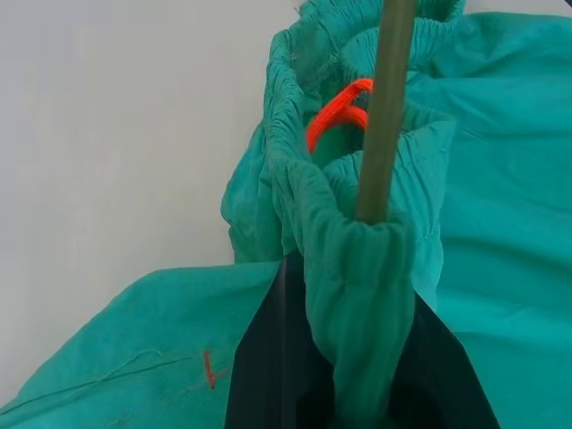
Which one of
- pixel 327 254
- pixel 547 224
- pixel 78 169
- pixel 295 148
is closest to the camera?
pixel 327 254

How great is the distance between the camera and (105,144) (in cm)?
26.1

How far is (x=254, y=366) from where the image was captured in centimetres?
6.0

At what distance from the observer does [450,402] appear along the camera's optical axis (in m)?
0.055

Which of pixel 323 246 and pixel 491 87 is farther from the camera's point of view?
pixel 491 87

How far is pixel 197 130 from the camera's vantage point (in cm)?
24.6

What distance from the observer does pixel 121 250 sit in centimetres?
21.8

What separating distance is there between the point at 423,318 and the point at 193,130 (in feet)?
0.679

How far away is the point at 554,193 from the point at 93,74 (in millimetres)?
284

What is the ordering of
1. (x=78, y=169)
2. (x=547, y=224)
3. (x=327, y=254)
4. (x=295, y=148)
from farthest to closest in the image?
1. (x=78, y=169)
2. (x=547, y=224)
3. (x=295, y=148)
4. (x=327, y=254)

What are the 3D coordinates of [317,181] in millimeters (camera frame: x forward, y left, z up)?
(72, -5, 6)

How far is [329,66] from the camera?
14.7 centimetres

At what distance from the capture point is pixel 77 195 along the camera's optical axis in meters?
0.247

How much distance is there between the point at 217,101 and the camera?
252 millimetres

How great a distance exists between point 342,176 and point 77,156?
0.225 meters

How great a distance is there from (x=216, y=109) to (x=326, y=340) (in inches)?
8.24

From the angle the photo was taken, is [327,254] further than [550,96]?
No

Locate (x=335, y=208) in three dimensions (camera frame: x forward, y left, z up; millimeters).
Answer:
(64, -7, 1)

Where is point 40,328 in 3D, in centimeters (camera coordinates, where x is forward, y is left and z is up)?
(20.4, 11.6, -5.4)

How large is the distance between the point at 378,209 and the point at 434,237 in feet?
0.142

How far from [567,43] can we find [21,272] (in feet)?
0.960

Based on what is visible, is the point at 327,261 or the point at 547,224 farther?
the point at 547,224

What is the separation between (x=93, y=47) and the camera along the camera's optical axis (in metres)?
0.311
